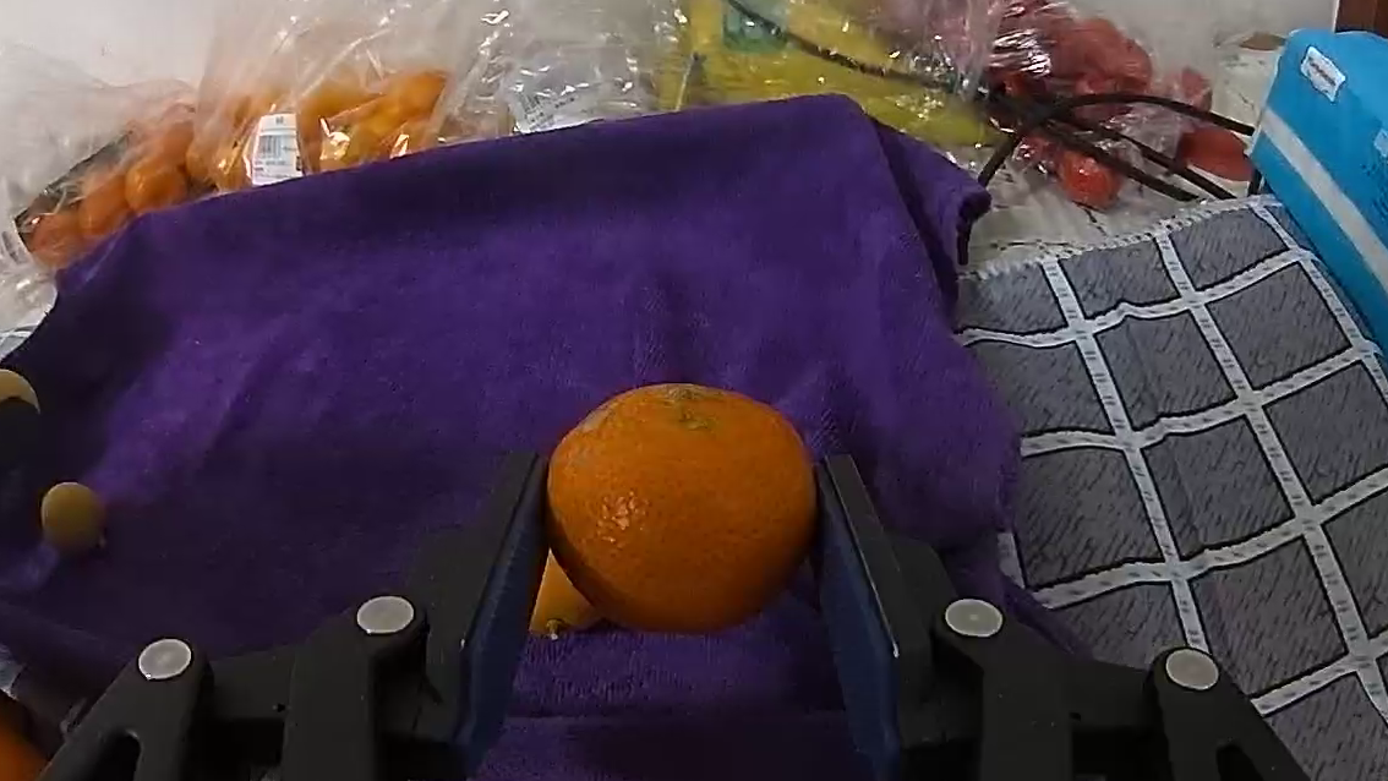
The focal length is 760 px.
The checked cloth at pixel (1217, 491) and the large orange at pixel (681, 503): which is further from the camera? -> The checked cloth.
